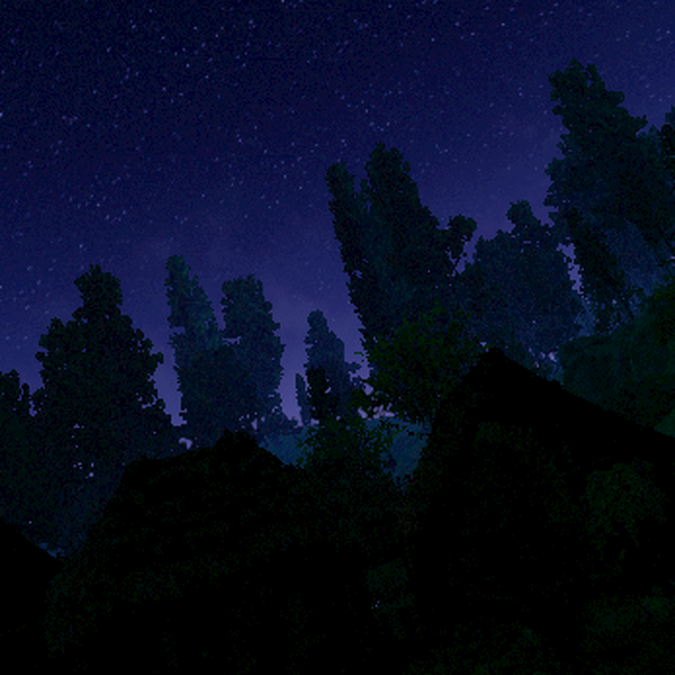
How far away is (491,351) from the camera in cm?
2126

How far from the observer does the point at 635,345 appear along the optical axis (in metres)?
71.2

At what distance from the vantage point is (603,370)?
246 ft

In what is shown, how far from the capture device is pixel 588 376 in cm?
7486

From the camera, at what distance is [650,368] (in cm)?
6838

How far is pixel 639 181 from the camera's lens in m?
77.2
